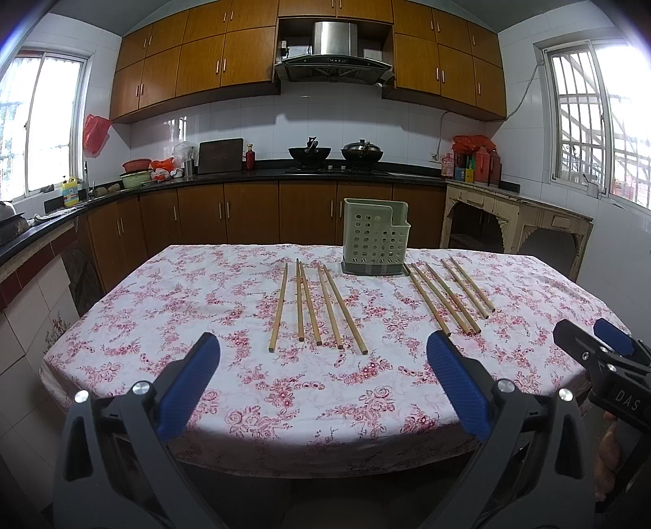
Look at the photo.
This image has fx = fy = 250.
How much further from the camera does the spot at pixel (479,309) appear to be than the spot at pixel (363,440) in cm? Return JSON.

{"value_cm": 19.3}

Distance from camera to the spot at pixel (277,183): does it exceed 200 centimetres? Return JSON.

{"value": false}

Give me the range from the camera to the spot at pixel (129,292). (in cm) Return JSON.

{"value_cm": 39.0}

